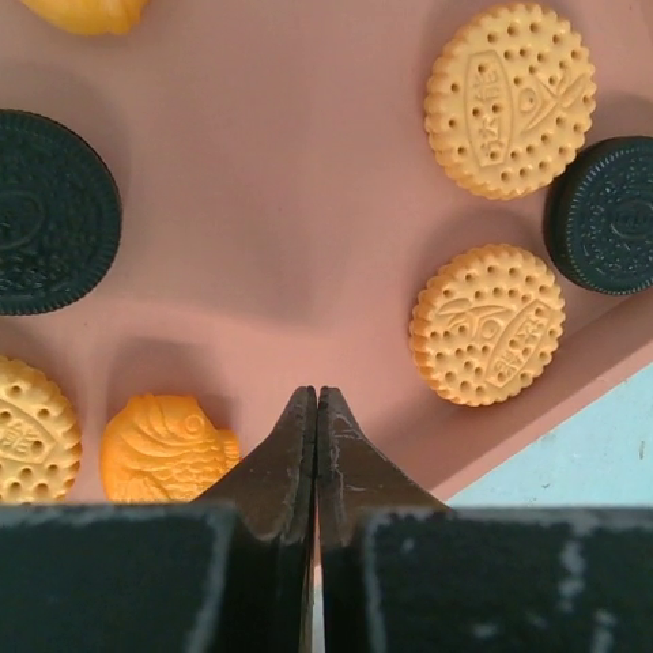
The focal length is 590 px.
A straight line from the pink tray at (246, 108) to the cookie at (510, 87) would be 2.7 inches long.
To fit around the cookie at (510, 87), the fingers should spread 1.9 inches.
